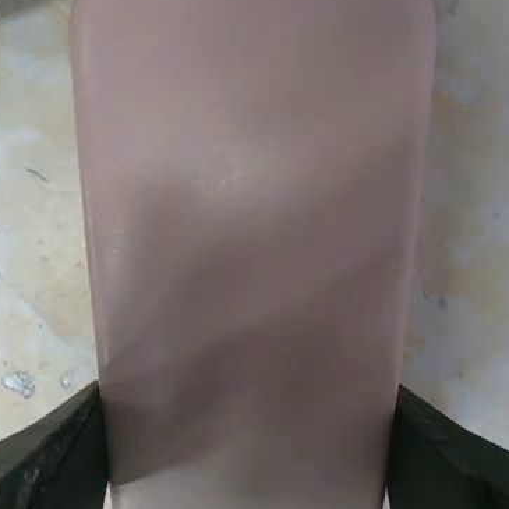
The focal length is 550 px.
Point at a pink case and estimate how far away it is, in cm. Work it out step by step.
Location: (255, 230)
Endpoints: (94, 308), (407, 308)
Size in pixels = 407 - 94 = 313 px
Real size ≈ 6.4 cm
Distance = focal length · real size / size in pixels = 550 · 6.4 / 313 = 11.2 cm
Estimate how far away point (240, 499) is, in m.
0.125
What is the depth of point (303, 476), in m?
0.122
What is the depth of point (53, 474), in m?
0.085
